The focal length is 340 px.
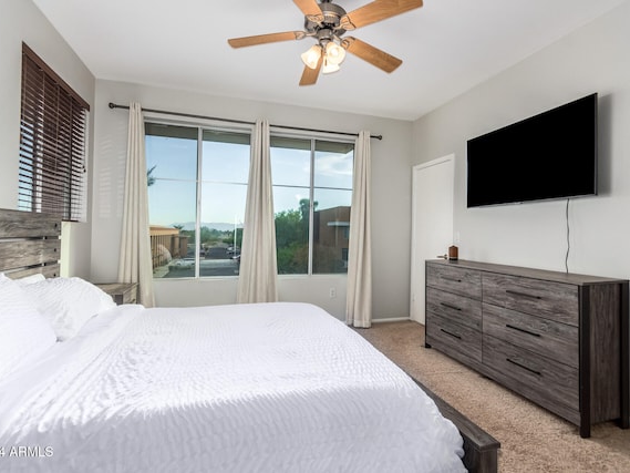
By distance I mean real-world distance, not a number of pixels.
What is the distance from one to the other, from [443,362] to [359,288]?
1.40 meters

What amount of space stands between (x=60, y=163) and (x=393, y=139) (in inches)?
141

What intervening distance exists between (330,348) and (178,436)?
2.40 ft

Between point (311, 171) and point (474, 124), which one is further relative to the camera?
point (311, 171)

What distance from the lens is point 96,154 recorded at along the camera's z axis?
11.7 feet

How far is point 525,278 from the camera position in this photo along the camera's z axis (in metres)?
2.28

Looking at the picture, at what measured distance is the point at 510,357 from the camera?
2.41 meters

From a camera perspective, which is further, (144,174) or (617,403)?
(144,174)

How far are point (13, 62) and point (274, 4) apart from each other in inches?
65.4

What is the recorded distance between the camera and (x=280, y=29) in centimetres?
265

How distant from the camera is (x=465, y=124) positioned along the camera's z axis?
141 inches

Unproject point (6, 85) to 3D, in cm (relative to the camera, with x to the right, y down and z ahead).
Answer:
(-184, -90, 212)

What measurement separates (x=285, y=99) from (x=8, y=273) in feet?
9.83

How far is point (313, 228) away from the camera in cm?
432

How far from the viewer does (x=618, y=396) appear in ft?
6.56

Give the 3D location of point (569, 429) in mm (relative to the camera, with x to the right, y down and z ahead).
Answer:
(1531, 1157, 1994)

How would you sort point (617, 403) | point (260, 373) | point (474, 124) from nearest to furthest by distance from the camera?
point (260, 373), point (617, 403), point (474, 124)

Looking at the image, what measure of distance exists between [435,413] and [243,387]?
0.66 metres

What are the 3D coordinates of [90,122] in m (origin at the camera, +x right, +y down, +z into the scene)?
(-2.20, -1.12, 3.45)

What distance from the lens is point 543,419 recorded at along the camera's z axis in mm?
2103

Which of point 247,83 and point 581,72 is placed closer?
point 581,72

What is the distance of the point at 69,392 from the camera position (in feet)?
3.70

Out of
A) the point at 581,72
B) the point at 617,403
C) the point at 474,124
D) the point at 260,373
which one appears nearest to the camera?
the point at 260,373
